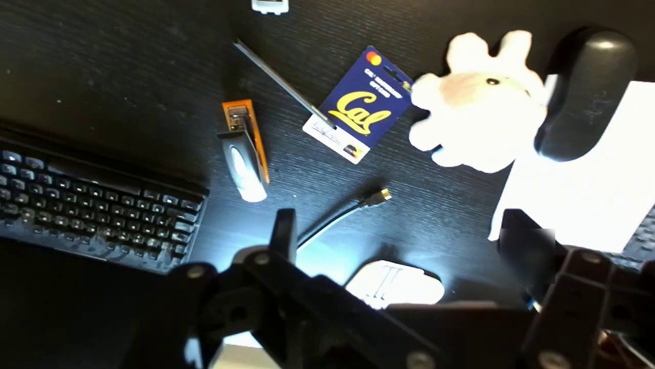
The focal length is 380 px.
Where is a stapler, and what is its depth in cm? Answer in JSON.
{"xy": [242, 139], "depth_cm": 40.1}
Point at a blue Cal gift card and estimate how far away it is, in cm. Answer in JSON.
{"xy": [367, 103], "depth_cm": 47.3}
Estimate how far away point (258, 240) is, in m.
0.602
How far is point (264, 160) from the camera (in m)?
0.486
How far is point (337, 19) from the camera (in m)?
0.415
